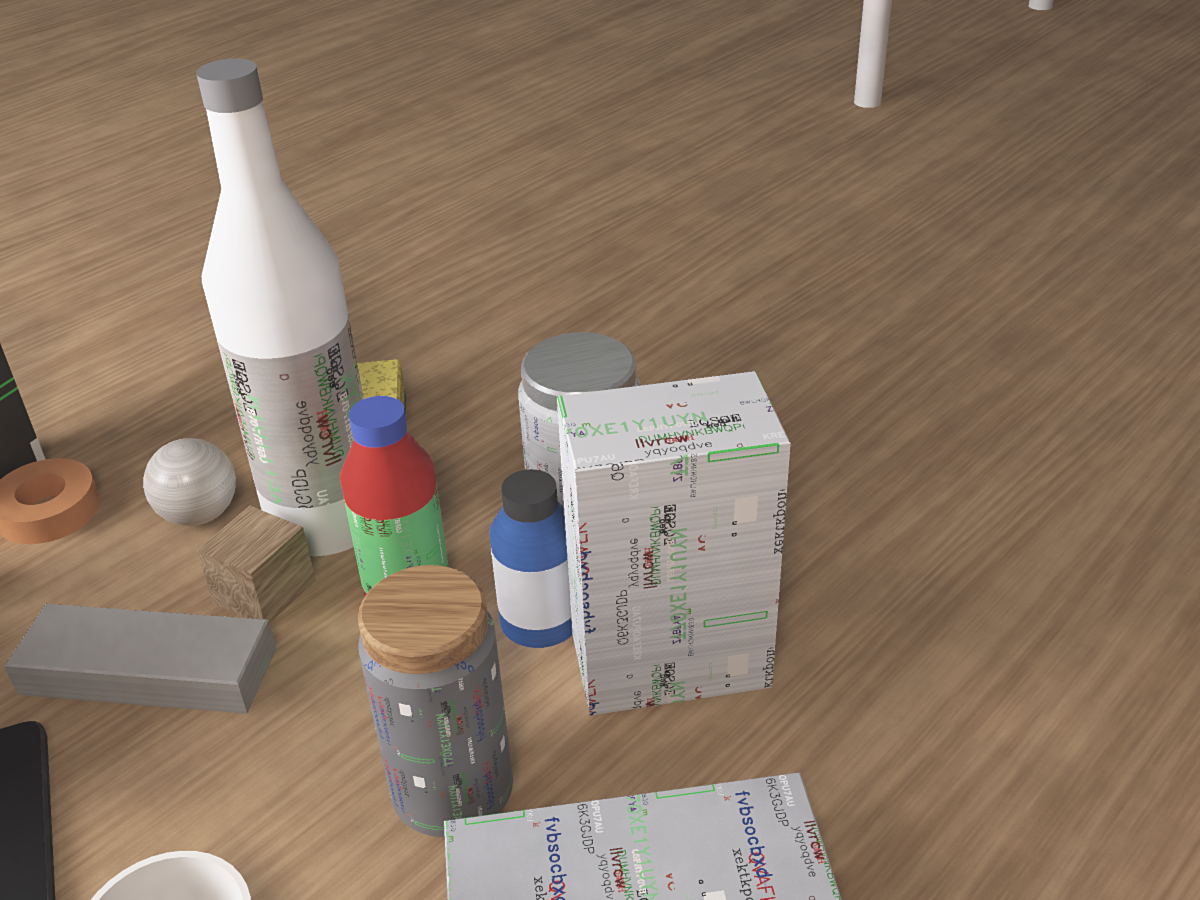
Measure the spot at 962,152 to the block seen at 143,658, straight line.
0.902 meters
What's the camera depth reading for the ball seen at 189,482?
0.783 meters
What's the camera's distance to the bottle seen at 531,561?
0.682 meters
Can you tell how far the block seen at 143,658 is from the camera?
0.692 meters
